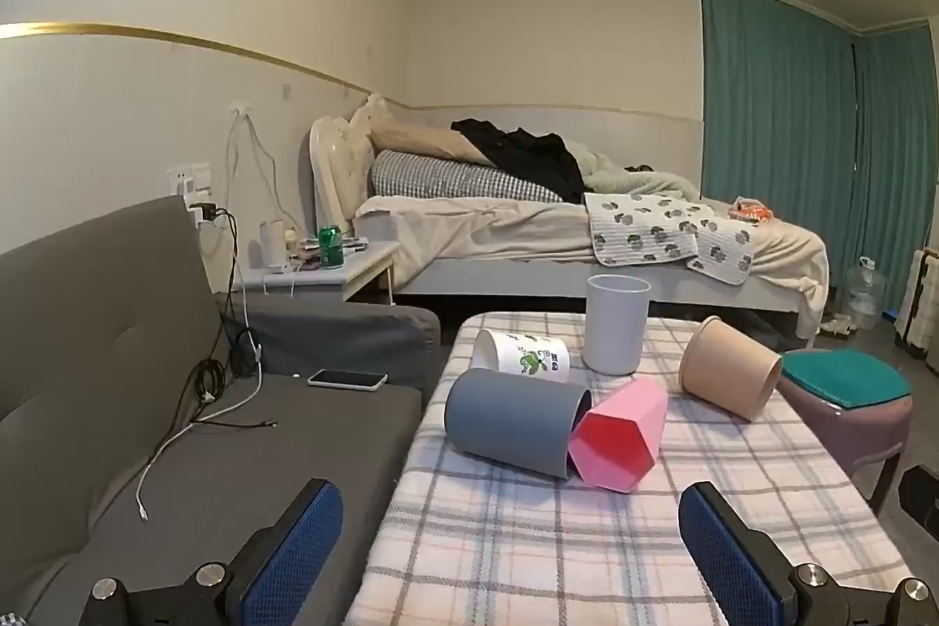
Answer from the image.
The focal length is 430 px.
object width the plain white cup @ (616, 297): 7 centimetres
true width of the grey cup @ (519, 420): 7 centimetres
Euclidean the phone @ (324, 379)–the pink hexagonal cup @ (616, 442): 73 centimetres
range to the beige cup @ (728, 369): 38 centimetres
